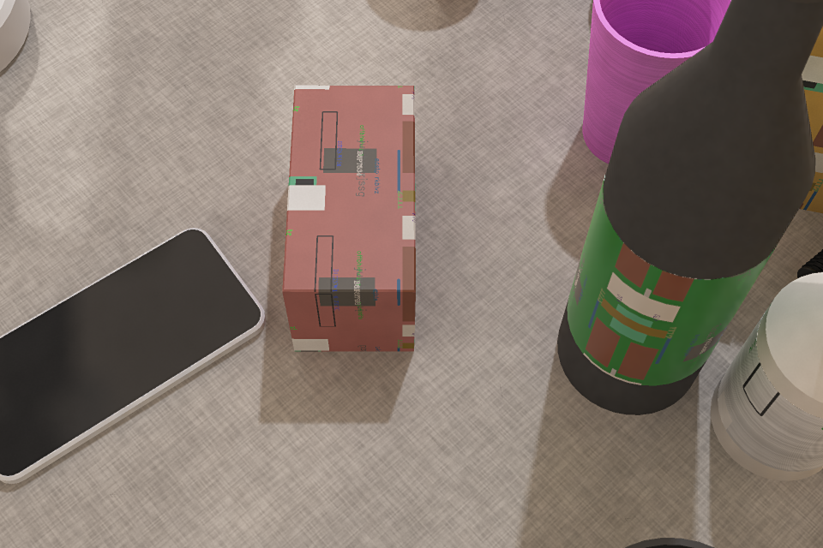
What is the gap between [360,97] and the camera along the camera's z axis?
578 millimetres

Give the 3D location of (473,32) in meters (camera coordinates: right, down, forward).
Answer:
(0.039, -0.153, 0.691)

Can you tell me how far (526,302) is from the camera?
600 mm

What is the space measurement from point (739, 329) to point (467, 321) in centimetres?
14.7

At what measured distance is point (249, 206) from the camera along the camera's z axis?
628 mm

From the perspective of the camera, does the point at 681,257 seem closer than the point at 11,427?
Yes

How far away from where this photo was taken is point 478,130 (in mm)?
655

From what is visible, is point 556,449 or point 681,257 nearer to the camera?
point 681,257

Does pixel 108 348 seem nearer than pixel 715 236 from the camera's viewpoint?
No

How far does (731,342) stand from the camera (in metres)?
0.590

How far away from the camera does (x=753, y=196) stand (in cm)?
39.7

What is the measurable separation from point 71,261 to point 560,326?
10.70 inches

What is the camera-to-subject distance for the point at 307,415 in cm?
56.8

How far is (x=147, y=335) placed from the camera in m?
0.580

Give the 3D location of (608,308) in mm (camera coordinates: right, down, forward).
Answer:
(88, 16, 491)

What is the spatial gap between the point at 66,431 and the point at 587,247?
10.87 inches

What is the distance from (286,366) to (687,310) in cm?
22.0
